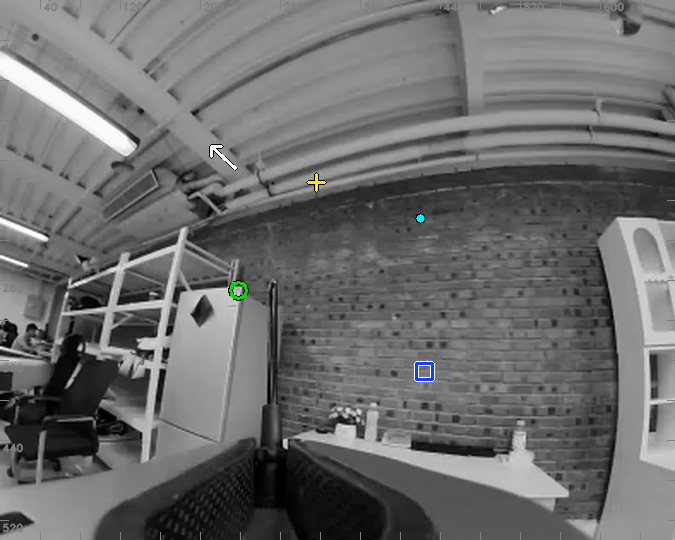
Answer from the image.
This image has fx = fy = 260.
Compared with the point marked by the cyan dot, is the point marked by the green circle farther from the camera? no
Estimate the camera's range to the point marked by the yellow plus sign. It's 1.99 m away.
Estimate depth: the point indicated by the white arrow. The camera is 1.93 m from the point indicated by the white arrow.
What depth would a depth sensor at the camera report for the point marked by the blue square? Its depth is about 1.44 m.
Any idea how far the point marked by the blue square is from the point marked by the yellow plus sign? Somewhere around 1.51 m.
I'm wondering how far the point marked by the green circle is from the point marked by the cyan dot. About 1.29 m, straight-line.
